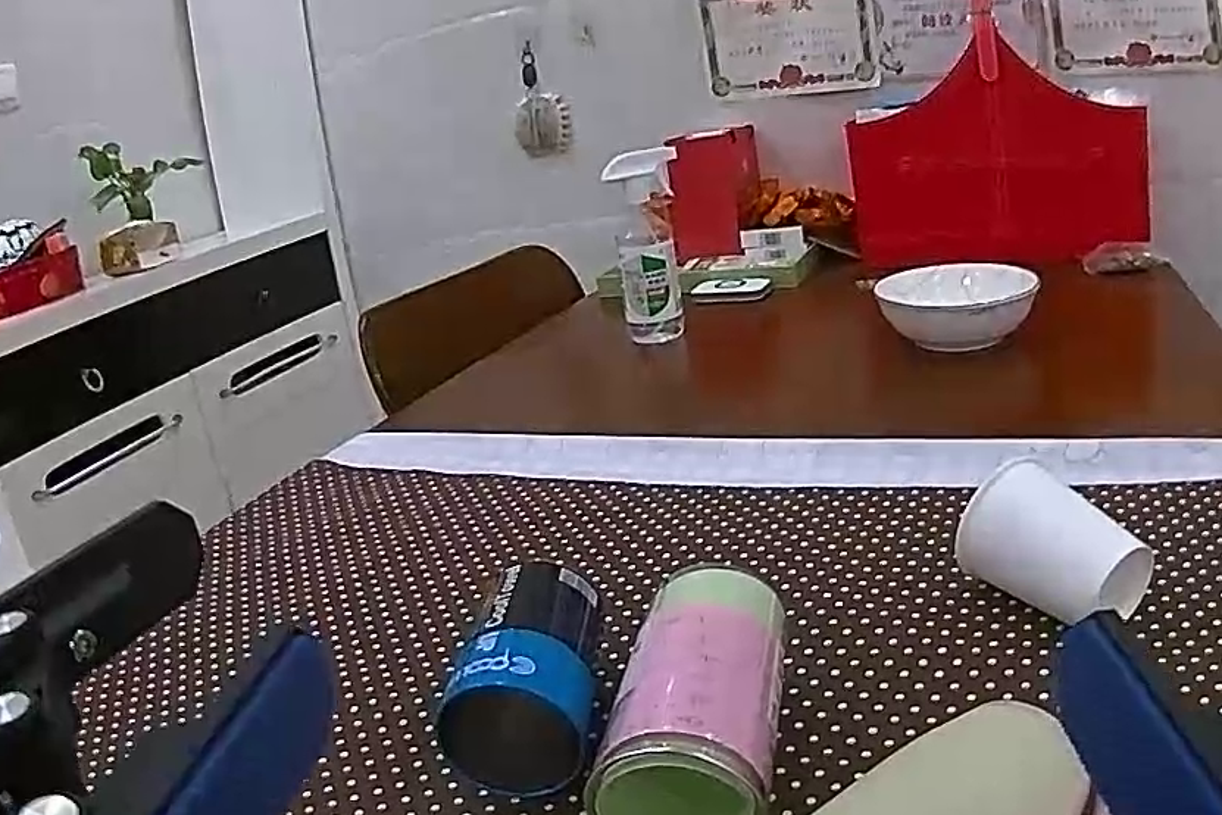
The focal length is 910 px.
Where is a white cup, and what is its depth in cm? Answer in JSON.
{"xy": [1037, 540], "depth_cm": 36.8}
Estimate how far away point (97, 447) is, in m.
1.08
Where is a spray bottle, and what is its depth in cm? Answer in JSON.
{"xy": [644, 247], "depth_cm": 88.7}
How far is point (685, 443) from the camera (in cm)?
64.0
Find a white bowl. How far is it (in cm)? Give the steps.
Location: (947, 308)
Edges: (880, 308), (1031, 308)
Size in the image = 1031 − 880 = 151 px
Physical size ≈ 12.9 cm
Depth = focal length × physical size ÷ size in the image = 910 × 12.9 ÷ 151 = 77.7 cm
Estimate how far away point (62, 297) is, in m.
1.03
